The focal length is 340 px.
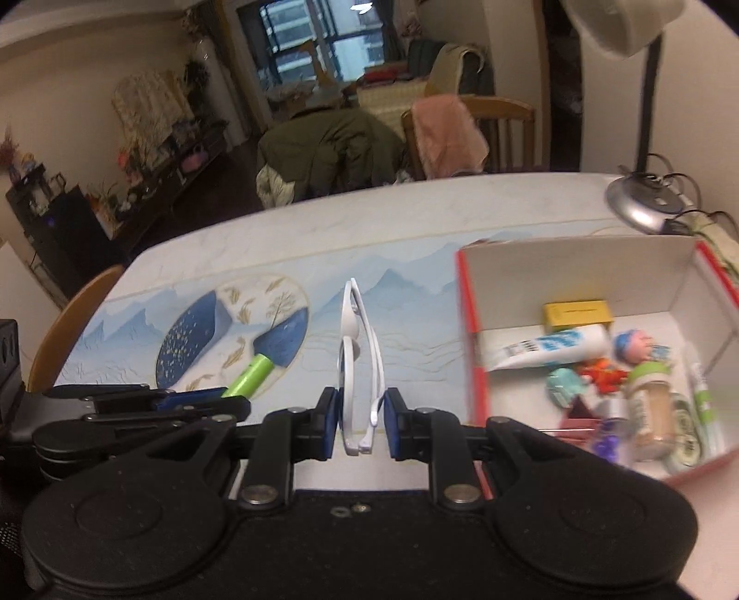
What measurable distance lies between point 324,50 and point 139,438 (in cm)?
506.1

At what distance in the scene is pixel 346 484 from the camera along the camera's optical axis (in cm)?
27.5

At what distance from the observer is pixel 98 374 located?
0.46m

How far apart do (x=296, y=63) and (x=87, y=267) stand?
12.639ft

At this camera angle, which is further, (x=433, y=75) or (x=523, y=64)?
(x=433, y=75)

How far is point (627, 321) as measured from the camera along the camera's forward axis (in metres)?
0.30

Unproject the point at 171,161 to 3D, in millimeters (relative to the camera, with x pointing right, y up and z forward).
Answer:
(-2066, 1650, 3016)

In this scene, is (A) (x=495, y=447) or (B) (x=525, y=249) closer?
(A) (x=495, y=447)

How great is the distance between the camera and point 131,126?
2.49 meters

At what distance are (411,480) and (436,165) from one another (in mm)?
1042

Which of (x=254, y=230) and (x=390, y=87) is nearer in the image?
(x=254, y=230)

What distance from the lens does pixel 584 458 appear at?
6.1cm

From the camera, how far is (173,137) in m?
3.14

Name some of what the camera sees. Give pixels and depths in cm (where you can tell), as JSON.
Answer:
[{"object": "folded white sunglasses", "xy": [348, 392]}, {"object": "toothpaste", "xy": [552, 349], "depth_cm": 27.1}, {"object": "open red box", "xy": [467, 296], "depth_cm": 24.8}]

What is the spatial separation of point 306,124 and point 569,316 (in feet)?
3.91

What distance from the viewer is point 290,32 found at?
3.47 meters

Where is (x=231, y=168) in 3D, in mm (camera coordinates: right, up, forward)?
(-1592, 1764, 3665)

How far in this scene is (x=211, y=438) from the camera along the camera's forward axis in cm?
7.7
